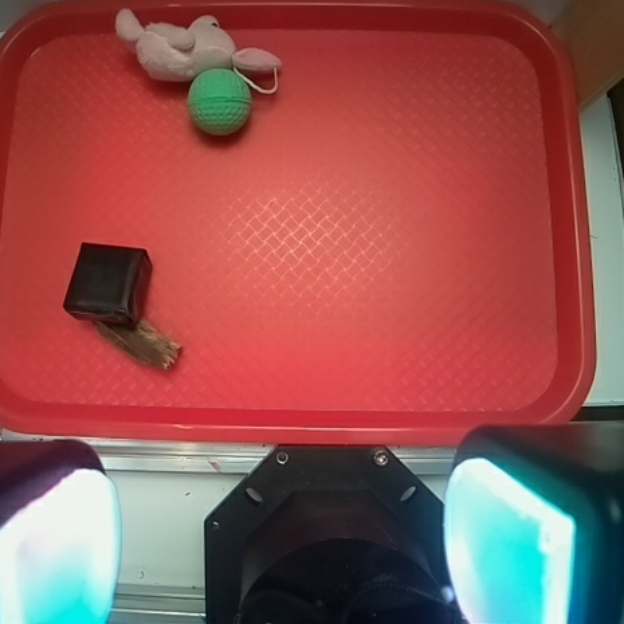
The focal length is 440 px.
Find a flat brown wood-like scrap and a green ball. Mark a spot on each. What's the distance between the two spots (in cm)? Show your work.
Flat brown wood-like scrap: at (144, 340), depth ≈ 28.5 cm
Green ball: at (220, 101), depth ≈ 28.9 cm
Gap across the image ≈ 16.5 cm
Depth gap = 28.9 - 28.5 = 0.4 cm
Straight-line distance = √(gap across the image² + depth gap²) = √(16.5² + 0.4²) = 16.5 cm
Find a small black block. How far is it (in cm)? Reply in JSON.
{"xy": [109, 282], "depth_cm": 27.2}
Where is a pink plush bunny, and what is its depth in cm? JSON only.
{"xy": [184, 44], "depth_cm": 29.0}
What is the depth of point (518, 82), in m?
0.308
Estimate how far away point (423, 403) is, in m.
0.288
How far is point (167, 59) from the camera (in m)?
0.292
